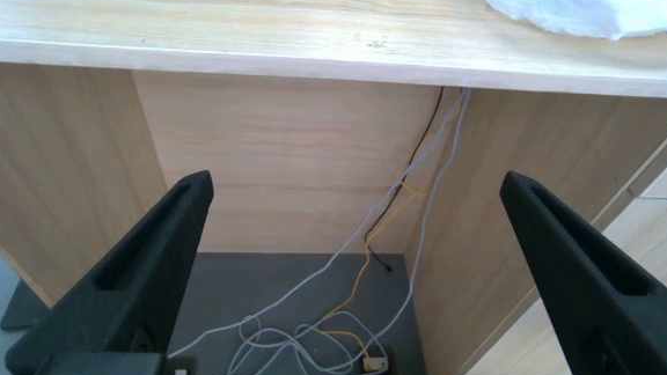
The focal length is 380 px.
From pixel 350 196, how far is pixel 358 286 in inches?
12.51

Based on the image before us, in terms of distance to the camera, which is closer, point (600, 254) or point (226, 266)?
point (600, 254)

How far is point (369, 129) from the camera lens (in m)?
0.974

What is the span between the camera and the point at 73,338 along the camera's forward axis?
2.79 inches

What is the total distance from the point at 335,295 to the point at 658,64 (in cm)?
103.0

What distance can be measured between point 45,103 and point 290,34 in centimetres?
45.3

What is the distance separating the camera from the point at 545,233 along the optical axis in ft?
0.358

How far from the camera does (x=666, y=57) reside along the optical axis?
1.175 feet

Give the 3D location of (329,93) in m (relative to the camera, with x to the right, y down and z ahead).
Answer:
(-0.009, -0.213, 0.897)

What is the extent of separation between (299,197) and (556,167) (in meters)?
0.694

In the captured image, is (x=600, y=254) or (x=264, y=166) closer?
(x=600, y=254)

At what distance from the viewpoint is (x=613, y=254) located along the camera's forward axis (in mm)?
95

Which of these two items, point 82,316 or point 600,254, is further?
point 600,254

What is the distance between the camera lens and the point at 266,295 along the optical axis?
47.82 inches

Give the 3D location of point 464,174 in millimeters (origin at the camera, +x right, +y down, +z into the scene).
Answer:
(300, -29, 900)

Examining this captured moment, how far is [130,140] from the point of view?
840 millimetres

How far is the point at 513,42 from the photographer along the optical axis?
0.366 m

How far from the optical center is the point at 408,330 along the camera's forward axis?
1.177 m

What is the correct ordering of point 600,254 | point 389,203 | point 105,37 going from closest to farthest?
point 600,254 → point 105,37 → point 389,203

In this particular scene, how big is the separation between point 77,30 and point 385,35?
0.811 ft

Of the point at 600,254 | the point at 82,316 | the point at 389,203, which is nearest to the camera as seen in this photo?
the point at 82,316

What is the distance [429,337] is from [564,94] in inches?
29.97

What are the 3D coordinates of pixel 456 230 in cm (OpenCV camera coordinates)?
(29.4, 10.5, 93.6)
